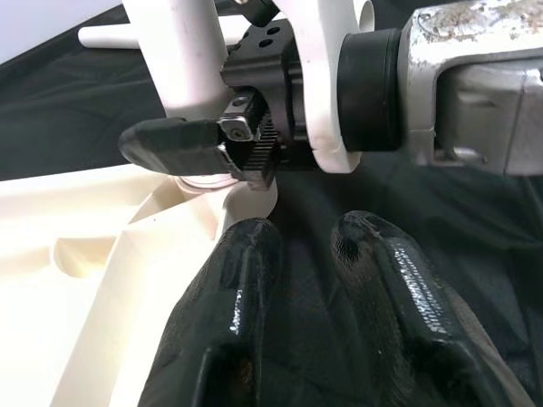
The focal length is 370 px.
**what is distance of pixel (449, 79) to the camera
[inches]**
4.0 in from the camera.

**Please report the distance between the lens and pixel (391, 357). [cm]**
About 6.4 cm.

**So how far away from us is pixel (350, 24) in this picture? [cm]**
Roughly 12.4 cm.

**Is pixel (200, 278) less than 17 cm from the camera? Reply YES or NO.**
YES

